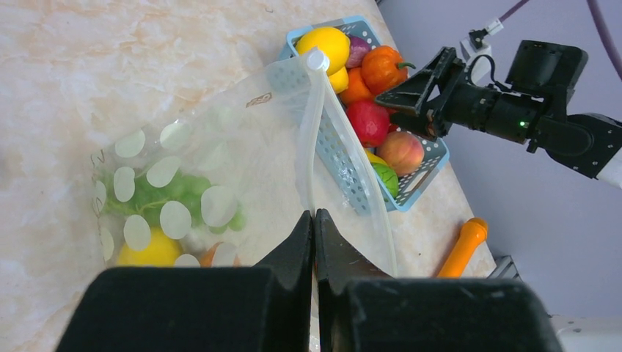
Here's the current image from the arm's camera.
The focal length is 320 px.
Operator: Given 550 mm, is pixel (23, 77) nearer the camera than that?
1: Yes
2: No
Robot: 1
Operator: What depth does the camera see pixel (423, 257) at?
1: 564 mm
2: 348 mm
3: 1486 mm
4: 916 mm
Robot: 1
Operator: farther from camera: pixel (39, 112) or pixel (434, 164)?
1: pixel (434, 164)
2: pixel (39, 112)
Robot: 1
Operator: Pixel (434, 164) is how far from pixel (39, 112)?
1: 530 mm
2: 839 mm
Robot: 1
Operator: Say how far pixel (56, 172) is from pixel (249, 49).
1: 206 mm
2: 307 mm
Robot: 2
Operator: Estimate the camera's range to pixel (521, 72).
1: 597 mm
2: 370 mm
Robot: 2
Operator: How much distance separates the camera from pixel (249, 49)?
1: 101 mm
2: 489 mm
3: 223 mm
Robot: 2
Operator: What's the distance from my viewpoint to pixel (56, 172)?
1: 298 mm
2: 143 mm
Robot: 1
